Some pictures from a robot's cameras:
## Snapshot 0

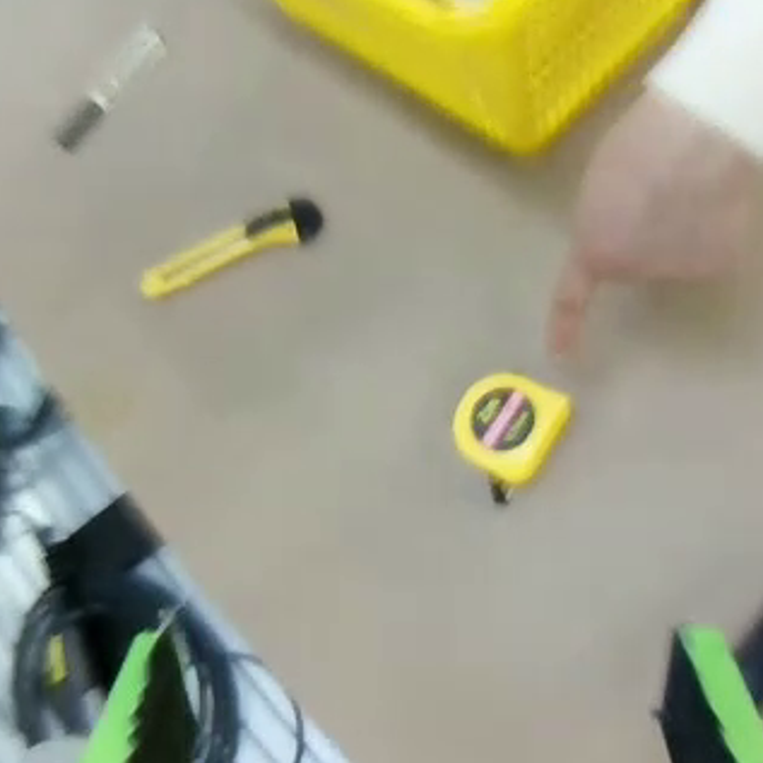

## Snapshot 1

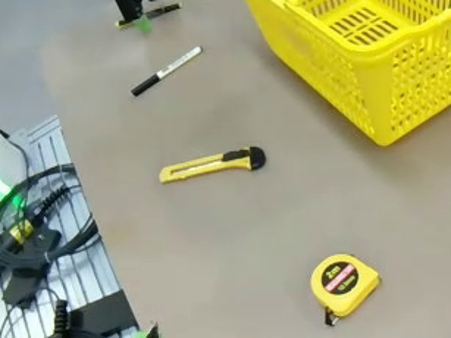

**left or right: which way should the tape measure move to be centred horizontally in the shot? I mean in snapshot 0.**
Left

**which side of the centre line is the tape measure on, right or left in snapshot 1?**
Right

